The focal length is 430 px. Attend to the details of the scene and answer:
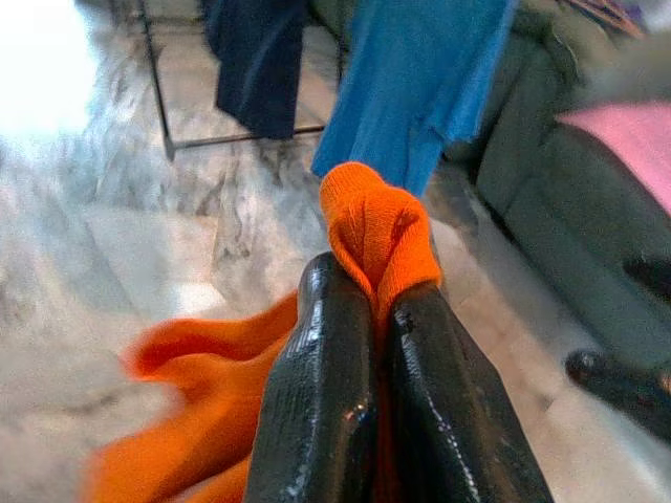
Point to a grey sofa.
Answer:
(544,199)

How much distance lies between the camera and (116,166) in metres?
1.112

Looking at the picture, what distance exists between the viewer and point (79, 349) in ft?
2.700

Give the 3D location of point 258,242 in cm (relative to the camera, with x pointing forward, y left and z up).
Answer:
(106.6, 19.8, 2.1)

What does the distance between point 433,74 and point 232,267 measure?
0.608m

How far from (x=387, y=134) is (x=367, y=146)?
0.209ft

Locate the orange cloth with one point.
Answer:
(380, 227)

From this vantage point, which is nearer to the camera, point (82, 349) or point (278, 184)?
point (82, 349)

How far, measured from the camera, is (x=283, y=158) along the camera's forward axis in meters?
1.285

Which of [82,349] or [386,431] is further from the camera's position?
[82,349]

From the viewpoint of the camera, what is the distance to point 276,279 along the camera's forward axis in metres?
1.014

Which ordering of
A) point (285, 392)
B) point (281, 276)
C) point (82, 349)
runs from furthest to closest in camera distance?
point (281, 276) > point (82, 349) > point (285, 392)

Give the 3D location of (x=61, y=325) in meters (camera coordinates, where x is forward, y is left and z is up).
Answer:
(0.840, 0.550, -0.149)

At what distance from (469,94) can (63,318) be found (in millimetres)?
902

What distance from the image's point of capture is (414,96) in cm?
84.5

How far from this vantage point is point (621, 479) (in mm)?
911

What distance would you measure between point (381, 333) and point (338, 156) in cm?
101.1

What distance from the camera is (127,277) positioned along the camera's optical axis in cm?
93.0

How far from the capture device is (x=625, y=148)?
35.91 inches
